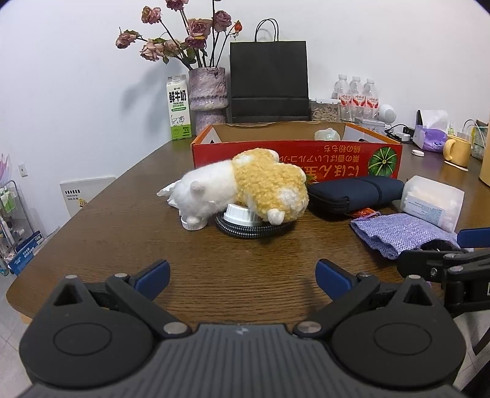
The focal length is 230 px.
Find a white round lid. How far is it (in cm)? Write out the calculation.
Pixel: (237, 214)
Endpoints: (225, 211), (262, 222)
Apparent span = sqrt((262 - 225)^2 + (222 - 211)^2) = 39 px
Physical span: about 3.8 cm
Distance from the camera = focal length * physical span / apparent span = 230 * 3.8 / 39 = 22.4 cm
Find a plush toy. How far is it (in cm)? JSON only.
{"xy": [254, 180], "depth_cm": 20.7}
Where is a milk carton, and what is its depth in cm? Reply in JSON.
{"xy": [179, 115], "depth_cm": 73.4}
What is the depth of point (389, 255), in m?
0.16
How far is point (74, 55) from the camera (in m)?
0.68
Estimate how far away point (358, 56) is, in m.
0.67
